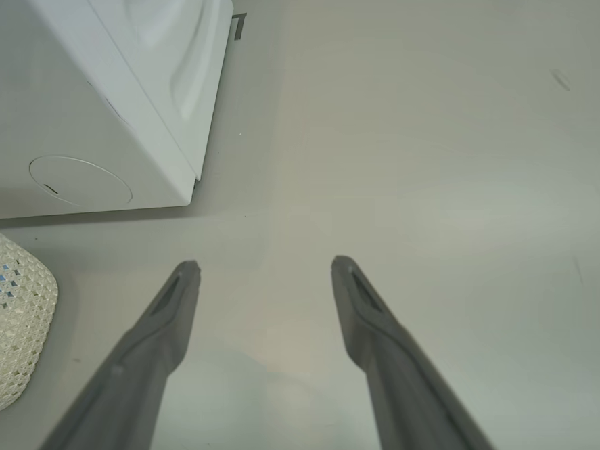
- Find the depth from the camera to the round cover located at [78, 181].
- 35.5 cm
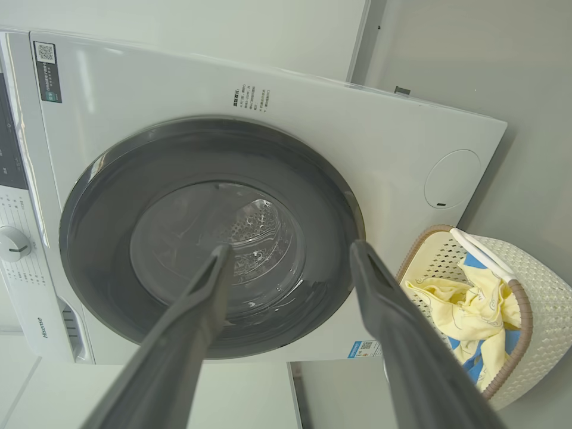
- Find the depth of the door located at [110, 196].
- 40.0 cm
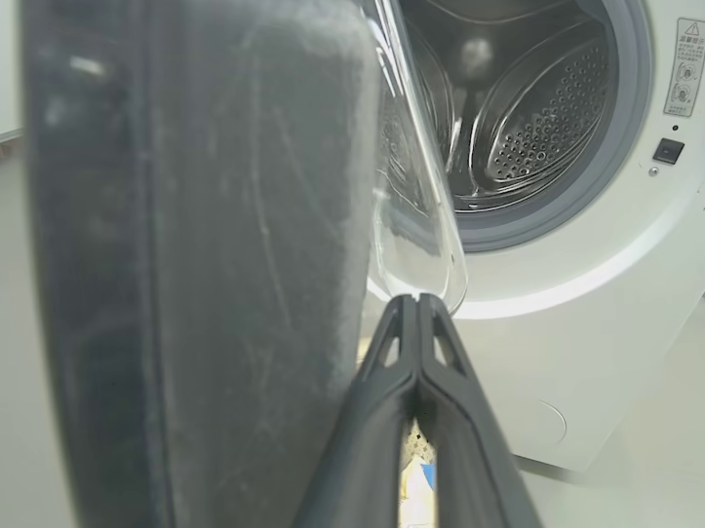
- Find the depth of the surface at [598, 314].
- 50.0 cm
